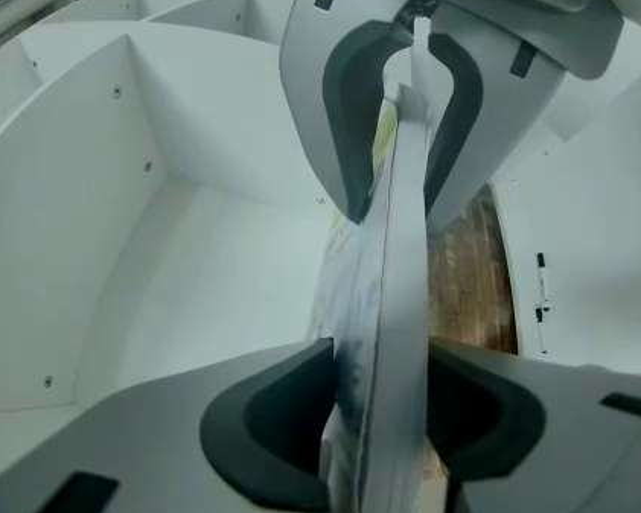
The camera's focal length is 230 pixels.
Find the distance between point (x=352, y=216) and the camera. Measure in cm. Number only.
11.2

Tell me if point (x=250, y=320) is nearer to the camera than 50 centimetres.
Yes.

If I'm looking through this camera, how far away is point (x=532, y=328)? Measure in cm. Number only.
37.8

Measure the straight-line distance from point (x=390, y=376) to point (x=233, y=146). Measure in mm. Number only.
309

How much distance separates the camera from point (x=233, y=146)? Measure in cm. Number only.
27.8

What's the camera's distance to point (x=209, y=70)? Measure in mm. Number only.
186

